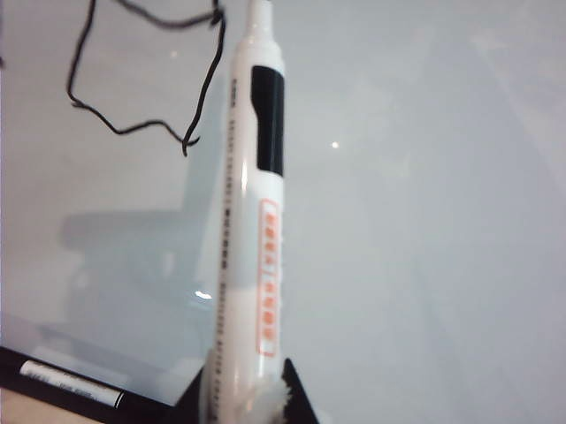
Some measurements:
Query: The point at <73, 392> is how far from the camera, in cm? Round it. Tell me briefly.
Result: The camera is separated from the point at <73, 392> by 43 centimetres.
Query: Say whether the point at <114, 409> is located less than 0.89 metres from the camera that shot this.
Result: yes
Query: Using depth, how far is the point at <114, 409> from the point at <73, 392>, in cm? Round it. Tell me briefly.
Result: The distance from the point at <114, 409> to the point at <73, 392> is 5 centimetres.
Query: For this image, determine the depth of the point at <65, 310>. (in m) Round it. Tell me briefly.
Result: Seen from the camera, the point at <65, 310> lies at a depth of 0.38 metres.
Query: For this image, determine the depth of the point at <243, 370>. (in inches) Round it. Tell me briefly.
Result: Seen from the camera, the point at <243, 370> lies at a depth of 3 inches.
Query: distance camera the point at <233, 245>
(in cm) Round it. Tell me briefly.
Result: The depth of the point at <233, 245> is 9 centimetres.
